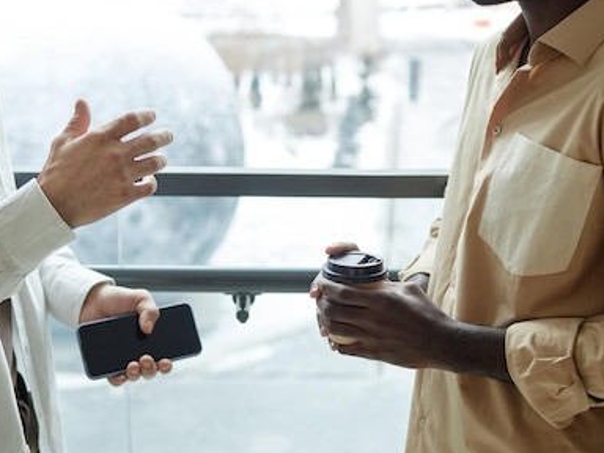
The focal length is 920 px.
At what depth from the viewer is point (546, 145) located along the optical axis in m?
1.38

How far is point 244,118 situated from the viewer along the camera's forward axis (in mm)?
3141

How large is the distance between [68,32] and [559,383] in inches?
85.0

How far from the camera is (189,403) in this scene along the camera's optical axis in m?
2.55

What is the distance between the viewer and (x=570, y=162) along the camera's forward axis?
133 centimetres

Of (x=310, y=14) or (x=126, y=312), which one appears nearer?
(x=126, y=312)

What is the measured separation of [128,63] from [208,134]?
395 millimetres

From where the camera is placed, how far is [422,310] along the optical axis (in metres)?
1.40

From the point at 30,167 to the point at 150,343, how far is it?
2.67ft

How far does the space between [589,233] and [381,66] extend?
8.64ft

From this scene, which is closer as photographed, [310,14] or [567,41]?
[567,41]

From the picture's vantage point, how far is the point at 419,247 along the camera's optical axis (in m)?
2.35

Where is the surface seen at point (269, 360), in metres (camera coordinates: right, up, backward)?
(-0.09, -0.37, -2.50)

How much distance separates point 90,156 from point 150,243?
1.08 meters

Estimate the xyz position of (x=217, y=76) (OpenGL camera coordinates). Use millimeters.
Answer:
(-270, 481, -2946)

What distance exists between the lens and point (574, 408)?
1.32 metres

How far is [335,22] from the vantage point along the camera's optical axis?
3287 millimetres

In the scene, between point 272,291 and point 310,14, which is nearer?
point 272,291

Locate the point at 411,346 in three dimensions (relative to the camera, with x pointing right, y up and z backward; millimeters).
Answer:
(163, -180, -1388)

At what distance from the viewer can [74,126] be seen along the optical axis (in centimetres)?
140

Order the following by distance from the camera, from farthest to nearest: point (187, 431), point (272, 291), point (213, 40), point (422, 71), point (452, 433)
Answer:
point (422, 71), point (213, 40), point (187, 431), point (272, 291), point (452, 433)

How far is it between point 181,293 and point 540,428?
104 centimetres

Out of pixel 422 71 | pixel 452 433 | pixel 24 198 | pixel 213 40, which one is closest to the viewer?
pixel 24 198
